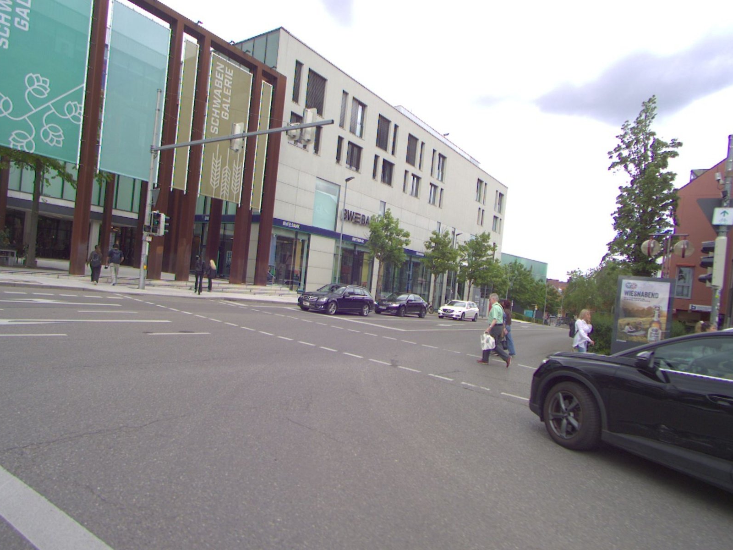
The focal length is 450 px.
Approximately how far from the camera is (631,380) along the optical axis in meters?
4.75

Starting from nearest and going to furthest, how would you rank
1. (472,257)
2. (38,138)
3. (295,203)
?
(38,138) → (295,203) → (472,257)

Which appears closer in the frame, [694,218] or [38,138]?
[38,138]

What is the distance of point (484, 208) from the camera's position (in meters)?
62.7

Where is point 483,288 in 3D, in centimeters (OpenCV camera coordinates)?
(1417, 168, 5585)

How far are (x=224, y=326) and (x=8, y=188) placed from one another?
27.4m

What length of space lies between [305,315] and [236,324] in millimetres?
6220

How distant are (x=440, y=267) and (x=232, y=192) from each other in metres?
21.1

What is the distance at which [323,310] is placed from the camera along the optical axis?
66.3ft

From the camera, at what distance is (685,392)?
14.3 ft

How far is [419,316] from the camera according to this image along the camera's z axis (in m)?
29.0

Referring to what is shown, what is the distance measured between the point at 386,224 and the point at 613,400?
2942 cm

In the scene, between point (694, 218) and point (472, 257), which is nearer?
point (694, 218)

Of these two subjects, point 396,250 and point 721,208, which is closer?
point 721,208

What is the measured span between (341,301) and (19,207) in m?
26.4

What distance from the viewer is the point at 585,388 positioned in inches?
206

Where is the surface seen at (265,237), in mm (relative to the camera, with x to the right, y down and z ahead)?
(-6296, -2256, 27778)

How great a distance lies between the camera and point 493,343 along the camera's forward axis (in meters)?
10.8

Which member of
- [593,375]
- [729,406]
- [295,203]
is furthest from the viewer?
[295,203]

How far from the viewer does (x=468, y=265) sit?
59754 mm

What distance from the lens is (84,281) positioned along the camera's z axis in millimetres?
18681

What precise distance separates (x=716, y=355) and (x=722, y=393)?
1.66m

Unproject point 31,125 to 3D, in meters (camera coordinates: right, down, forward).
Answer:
(-13.32, -5.72, 17.54)
